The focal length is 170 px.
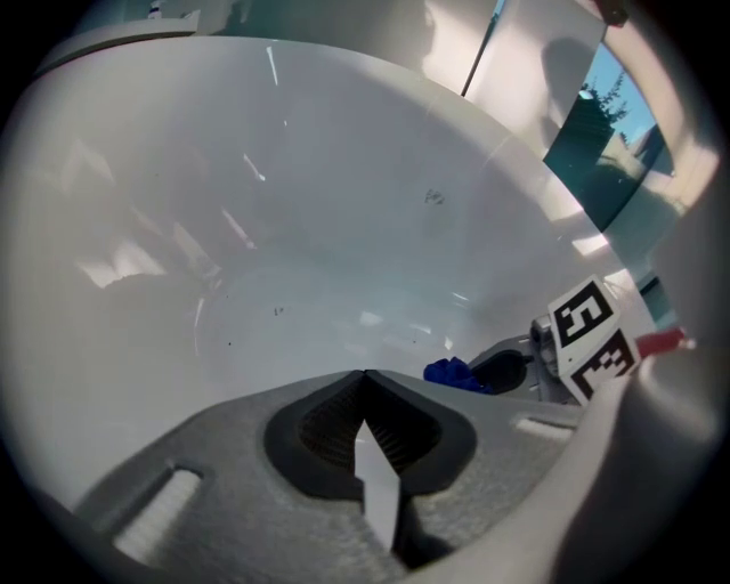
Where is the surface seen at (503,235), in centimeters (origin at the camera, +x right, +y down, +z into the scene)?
(33.8, -13.4, 34.9)

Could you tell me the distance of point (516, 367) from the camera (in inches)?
6.26

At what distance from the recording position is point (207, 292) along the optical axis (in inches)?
11.13

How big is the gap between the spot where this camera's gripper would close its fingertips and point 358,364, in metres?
0.241

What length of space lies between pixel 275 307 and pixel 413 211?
37.1 cm

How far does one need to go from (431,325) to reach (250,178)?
1.841ft

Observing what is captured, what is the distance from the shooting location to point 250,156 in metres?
0.277

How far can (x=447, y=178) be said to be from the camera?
307mm

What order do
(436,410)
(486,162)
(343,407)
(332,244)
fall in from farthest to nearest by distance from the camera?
(332,244) → (486,162) → (343,407) → (436,410)

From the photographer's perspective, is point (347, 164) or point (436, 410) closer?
point (436, 410)

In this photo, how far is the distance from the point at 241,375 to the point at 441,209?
53.1 cm

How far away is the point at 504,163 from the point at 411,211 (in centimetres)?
23.6

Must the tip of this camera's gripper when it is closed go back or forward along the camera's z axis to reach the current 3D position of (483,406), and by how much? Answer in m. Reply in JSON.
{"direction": "back", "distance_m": 0.055}

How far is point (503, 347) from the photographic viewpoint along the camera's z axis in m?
0.180

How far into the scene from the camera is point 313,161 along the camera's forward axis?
306mm

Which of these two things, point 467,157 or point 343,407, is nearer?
point 343,407

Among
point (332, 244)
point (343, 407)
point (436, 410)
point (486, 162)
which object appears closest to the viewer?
point (436, 410)

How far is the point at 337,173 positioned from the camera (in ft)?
1.065

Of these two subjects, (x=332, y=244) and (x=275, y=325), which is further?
(x=332, y=244)

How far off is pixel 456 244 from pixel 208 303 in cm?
57.9

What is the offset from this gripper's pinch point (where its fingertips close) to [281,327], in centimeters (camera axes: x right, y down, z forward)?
(-18.1, 2.5, 21.3)

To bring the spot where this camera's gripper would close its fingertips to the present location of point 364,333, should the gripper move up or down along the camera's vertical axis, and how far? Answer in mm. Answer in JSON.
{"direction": "down", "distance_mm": 43}

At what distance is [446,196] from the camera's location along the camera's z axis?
33.2 cm

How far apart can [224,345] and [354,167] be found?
0.442 meters

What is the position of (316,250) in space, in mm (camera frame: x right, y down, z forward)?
(-129, -102, 429)

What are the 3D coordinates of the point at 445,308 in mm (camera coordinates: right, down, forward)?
(223, 54, 461)

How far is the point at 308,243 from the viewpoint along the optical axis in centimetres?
41.9
